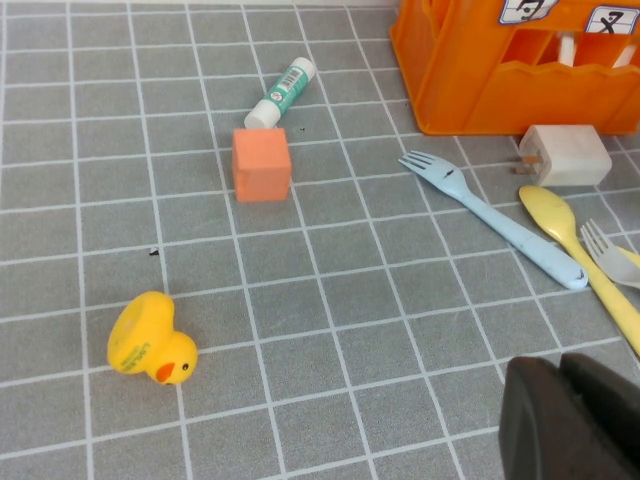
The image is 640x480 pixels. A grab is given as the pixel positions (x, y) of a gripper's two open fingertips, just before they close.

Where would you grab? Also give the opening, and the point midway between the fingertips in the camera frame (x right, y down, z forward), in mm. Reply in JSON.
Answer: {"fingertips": [[89, 360], [211, 335]], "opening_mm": 69, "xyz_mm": [-95, 58, 351]}

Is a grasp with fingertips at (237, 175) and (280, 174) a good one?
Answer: No

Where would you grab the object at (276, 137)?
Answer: [[218, 176], [298, 174]]

